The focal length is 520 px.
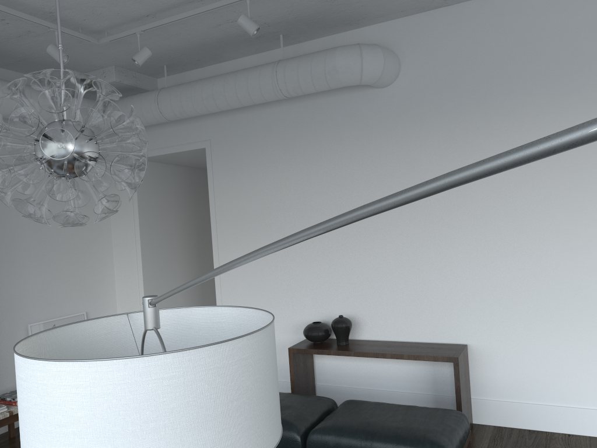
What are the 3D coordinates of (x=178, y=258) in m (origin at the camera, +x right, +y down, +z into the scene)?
(-1.41, 0.40, 6.05)

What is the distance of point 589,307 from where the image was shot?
362 cm

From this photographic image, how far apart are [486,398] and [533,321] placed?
703 millimetres

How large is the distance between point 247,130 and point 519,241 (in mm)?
2560

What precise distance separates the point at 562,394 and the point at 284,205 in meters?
2.65

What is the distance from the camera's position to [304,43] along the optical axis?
4.56 m

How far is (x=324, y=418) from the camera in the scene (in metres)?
3.29

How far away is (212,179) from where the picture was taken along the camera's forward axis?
5064 millimetres

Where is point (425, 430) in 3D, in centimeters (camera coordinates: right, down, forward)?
(69, 112, 280)

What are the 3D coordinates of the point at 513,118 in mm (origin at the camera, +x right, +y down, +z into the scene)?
(1583, -773, 3799)

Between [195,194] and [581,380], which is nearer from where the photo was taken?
[581,380]

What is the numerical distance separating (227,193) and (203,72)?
1219mm

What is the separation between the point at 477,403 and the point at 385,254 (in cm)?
134

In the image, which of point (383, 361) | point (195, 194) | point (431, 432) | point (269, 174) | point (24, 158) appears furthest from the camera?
point (195, 194)

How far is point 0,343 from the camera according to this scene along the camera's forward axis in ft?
14.8

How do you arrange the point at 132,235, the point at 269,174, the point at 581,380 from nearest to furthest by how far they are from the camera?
the point at 581,380 < the point at 269,174 < the point at 132,235

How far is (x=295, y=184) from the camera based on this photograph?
4.64m

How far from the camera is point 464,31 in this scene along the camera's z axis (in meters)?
3.94

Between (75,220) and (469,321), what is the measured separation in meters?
3.14

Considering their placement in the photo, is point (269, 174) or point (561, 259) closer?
point (561, 259)

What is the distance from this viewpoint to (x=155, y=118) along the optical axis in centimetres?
488

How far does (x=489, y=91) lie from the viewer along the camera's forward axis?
3.87m

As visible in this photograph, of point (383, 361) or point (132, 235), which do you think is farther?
point (132, 235)
